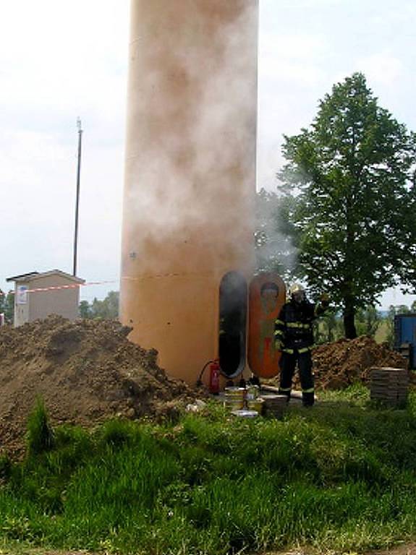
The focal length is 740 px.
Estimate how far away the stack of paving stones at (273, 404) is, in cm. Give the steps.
Edge pixels: (262, 405), (288, 405)
True size: about 29.6 cm
Apparent size = 288 - 262 = 26 px
Depth = focal length * true size / apparent size = 740 * 29.6 / 26 = 842.5 cm
